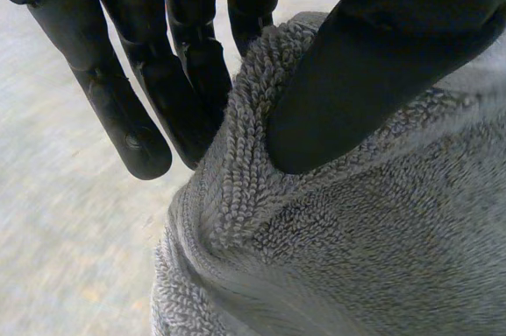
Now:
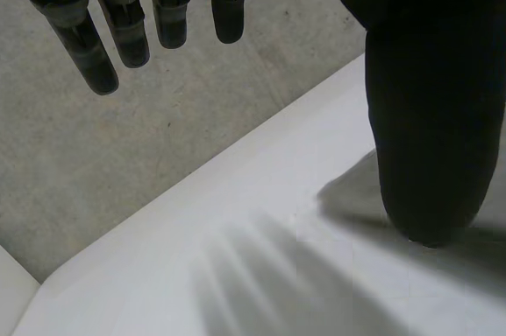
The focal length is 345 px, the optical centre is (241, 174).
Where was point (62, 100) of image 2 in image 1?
[38, 278]
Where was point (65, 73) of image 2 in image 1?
[33, 251]
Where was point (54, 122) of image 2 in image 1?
[36, 303]
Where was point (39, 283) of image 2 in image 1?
out of view
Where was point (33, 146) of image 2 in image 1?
out of view
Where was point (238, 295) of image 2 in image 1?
out of view
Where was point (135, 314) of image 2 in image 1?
out of view
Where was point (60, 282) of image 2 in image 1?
out of view
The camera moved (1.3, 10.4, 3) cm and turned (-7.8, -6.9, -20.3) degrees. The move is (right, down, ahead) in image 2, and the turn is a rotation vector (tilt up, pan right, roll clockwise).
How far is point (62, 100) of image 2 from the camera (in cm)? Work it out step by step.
Same point in image 1: (38, 278)
Lens distortion: small
Corrected for the turn = (38, 278) rotated by (7.8, 6.9, 20.3) degrees = (79, 162)
Parallax in y = 162 - 100 = 62 px
Pixels from centre = 162 - 174 = -12 px
Depth = (focal length * move down - pixels from centre * move ahead) / parallax = (345 * 10.4 - (-12) * 3) / 62 = (3588 - (-36)) / 62 = 3624 / 62 = 58.5 cm
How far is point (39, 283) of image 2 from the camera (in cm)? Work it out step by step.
Same point in image 1: out of view, so can't triangulate
Depth by eye: about 60.4 cm
